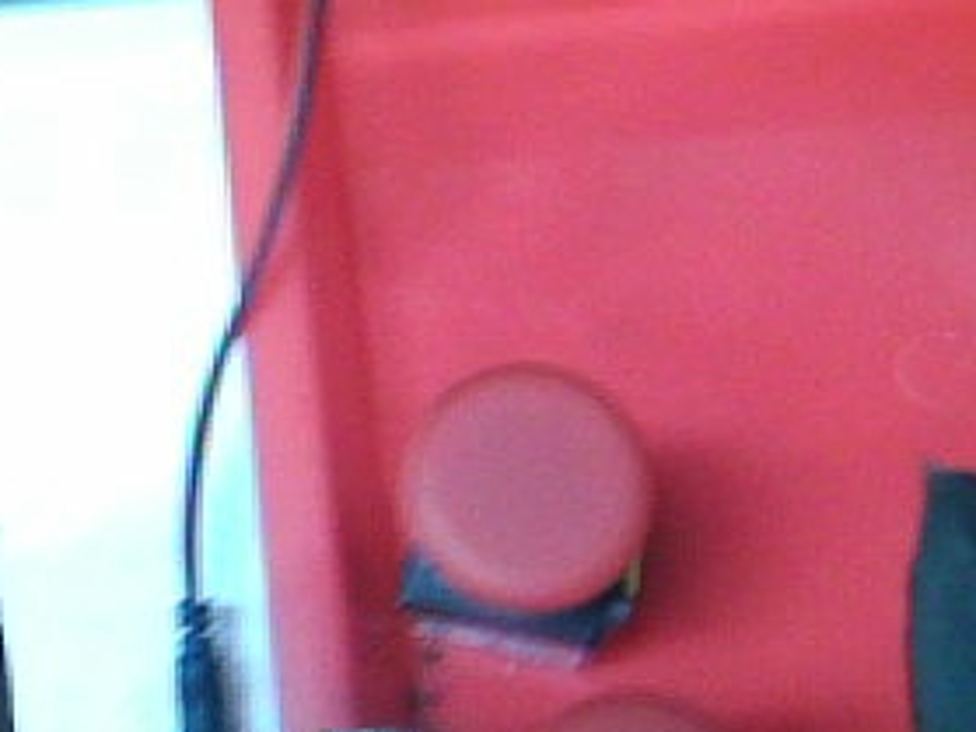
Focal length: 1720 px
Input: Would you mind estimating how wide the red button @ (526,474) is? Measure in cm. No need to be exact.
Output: 4 cm
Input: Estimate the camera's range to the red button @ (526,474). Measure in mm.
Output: 260 mm
